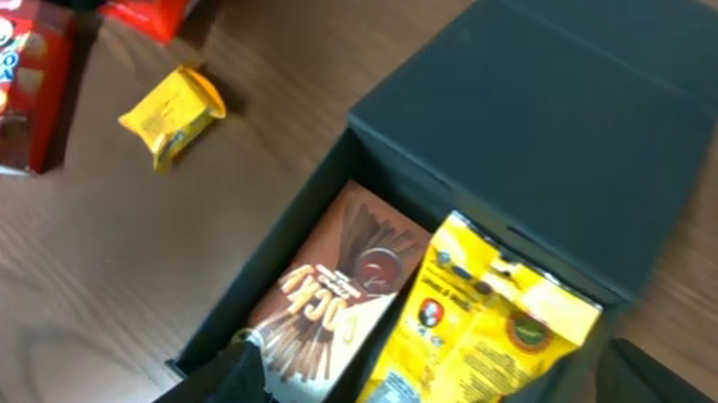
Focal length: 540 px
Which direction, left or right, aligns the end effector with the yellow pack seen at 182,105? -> left
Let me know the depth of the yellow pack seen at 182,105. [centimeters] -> 41.5
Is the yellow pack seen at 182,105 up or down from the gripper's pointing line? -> down
